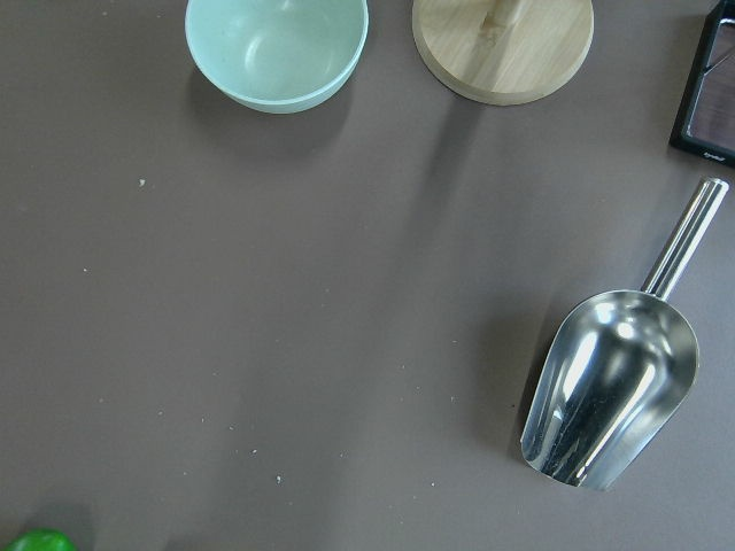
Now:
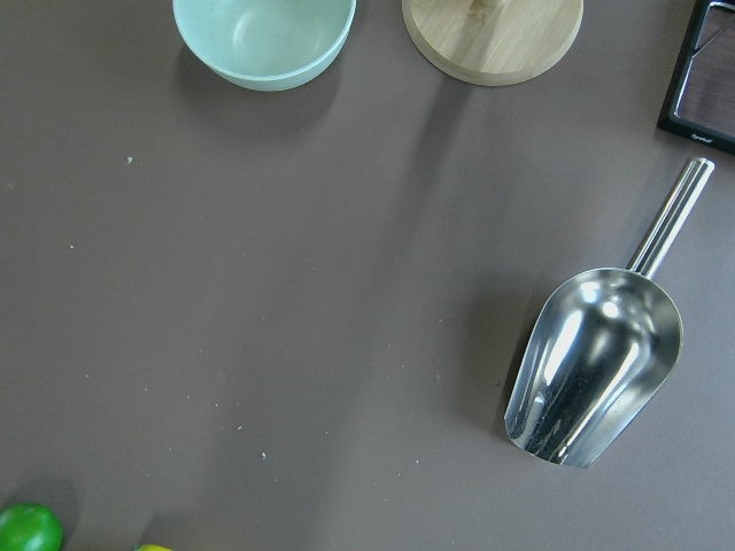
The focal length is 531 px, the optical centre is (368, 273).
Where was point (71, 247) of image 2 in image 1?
[85, 270]
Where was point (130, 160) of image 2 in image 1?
[142, 182]
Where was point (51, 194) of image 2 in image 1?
[64, 217]
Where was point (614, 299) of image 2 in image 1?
[629, 319]
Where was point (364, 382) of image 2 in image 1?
[379, 404]
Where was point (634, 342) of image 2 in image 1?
[650, 363]
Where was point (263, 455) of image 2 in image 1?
[278, 478]
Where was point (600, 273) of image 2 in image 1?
[614, 295]
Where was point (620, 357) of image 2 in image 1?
[636, 378]
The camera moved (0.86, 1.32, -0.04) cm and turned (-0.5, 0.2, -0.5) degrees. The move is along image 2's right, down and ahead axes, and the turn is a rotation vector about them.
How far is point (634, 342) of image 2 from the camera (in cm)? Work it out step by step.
Match in image 1: (650, 363)
Lens distortion: small
Without the rotation = (650, 363) rotated by (0.5, -0.2, 0.5) degrees = (646, 361)
Shift in y = 361 - 342 = 19 px
Pixels from centre = 361 - 273 = 88 px
Depth = (focal length × move down - pixels from centre × move ahead) / shift = (531 × 1.32 - 88 × (-0.04)) / 19 = (700.92 - (-3.52)) / 19 = 704.44 / 19 = 37.1 cm
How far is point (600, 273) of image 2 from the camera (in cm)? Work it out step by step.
Match in image 1: (614, 295)
Lens distortion: small
Without the rotation = (614, 295) rotated by (0.5, -0.2, 0.5) degrees = (611, 292)
Shift in y = 292 - 273 = 19 px
Pixels from centre = 292 - 273 = 19 px
Depth = (focal length × move down - pixels from centre × move ahead) / shift = (531 × 1.32 - 19 × (-0.04)) / 19 = (700.92 - (-0.76)) / 19 = 701.68 / 19 = 36.9 cm
